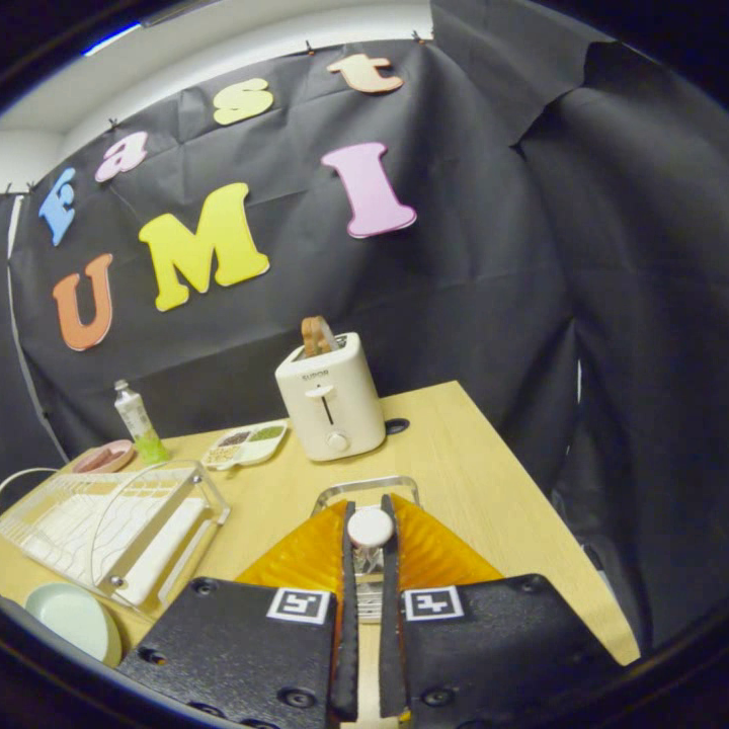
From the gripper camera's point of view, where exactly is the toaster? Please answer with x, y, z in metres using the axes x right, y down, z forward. (-0.060, 0.014, 0.406)
